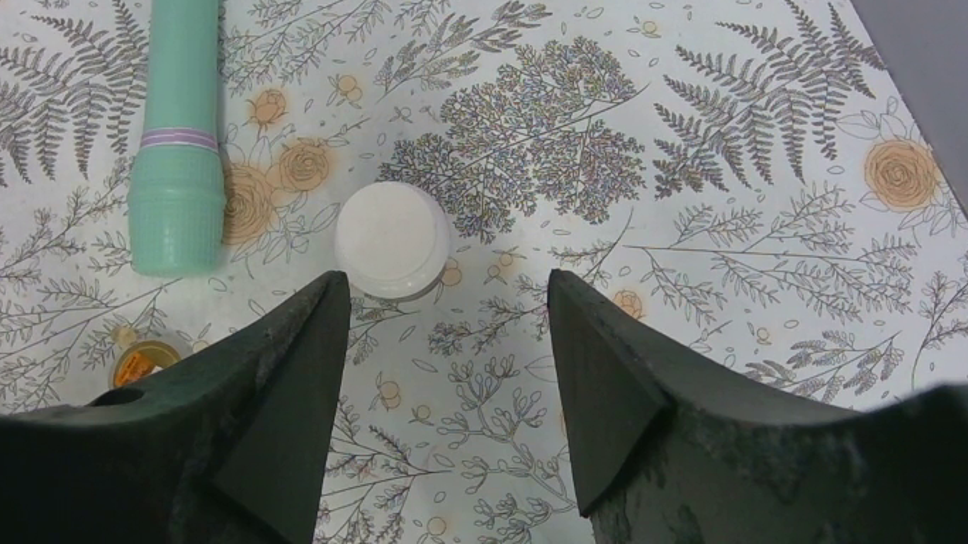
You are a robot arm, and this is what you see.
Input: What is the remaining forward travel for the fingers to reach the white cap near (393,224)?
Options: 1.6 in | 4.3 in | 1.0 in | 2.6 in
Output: 2.6 in
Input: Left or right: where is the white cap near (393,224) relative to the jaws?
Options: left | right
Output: left
